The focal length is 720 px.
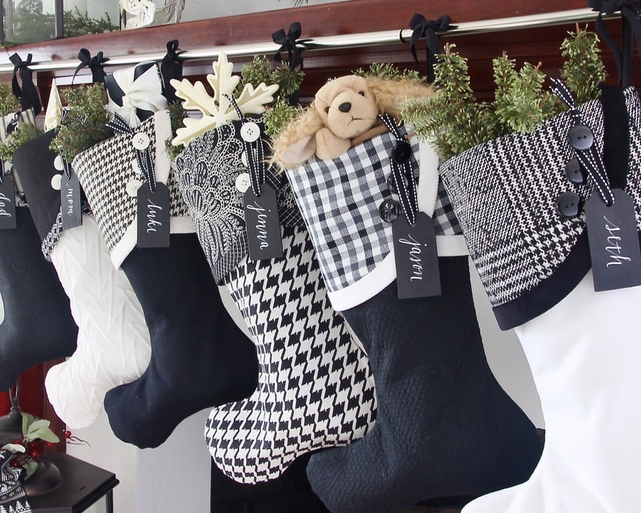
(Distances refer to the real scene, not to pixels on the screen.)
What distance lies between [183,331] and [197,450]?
1.39 ft

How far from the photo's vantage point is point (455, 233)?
777 millimetres

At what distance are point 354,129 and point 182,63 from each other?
372 millimetres

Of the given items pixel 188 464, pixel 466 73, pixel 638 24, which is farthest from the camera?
pixel 188 464

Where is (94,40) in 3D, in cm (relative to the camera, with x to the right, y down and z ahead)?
(-36, -34, 114)

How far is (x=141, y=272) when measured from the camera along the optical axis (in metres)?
1.02

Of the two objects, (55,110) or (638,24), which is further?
(55,110)

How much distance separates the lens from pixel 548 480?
2.35ft

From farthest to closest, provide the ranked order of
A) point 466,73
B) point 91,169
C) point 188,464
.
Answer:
point 188,464
point 91,169
point 466,73

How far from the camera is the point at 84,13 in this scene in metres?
1.39

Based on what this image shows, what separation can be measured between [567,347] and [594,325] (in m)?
0.03

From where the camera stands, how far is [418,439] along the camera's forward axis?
79 centimetres

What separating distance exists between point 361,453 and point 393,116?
388 mm

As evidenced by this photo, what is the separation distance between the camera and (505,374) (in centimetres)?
109

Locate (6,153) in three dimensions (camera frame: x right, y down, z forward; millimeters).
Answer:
(-513, -168, 1164)

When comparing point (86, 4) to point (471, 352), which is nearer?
point (471, 352)

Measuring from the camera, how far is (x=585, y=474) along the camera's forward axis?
690mm

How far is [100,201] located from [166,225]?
115 millimetres

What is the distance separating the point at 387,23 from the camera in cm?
81

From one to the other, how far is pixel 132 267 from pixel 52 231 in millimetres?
207

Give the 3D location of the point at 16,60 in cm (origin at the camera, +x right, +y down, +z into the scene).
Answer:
(-52, -34, 122)

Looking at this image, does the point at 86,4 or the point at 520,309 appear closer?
the point at 520,309

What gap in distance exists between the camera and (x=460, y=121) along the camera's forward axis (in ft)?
2.24
